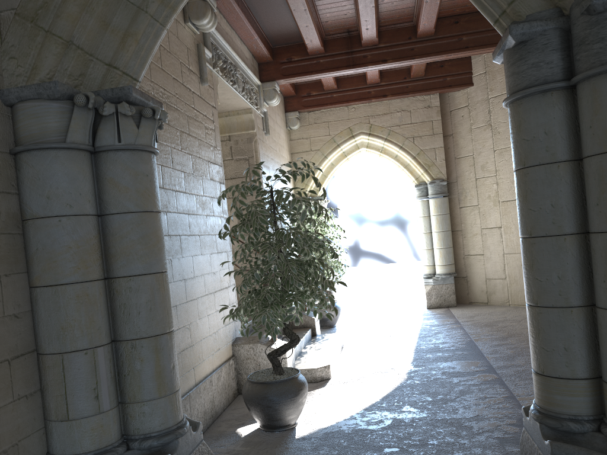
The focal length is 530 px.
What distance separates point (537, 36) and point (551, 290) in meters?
0.81

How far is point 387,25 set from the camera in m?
5.65

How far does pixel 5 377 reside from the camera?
1685 millimetres

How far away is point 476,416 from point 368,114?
16.9 feet

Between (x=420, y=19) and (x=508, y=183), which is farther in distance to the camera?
(x=508, y=183)

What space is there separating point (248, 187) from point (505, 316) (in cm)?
426

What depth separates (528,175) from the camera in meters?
1.73

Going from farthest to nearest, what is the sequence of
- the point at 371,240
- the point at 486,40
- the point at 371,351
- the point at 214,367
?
the point at 371,240
the point at 486,40
the point at 371,351
the point at 214,367

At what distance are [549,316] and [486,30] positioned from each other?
15.5 feet

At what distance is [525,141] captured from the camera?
5.66 feet

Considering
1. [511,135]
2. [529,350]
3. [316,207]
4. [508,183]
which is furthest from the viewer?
[508,183]

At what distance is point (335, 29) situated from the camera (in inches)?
221

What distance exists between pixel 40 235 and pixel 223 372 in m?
2.16

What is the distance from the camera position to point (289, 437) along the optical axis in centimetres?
302

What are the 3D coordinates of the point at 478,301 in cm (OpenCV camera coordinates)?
(241, 68, 723)

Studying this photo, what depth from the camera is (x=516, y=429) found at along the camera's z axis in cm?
281

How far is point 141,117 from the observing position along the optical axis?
1956 mm

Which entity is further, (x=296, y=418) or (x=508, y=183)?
(x=508, y=183)

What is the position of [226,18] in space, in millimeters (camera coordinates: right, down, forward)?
(-687, -2072, 4662)

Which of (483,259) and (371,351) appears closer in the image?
(371,351)

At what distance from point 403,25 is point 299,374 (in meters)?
4.15

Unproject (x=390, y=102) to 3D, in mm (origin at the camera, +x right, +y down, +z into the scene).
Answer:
(1212, -2078, 7281)

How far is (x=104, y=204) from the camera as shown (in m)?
1.91
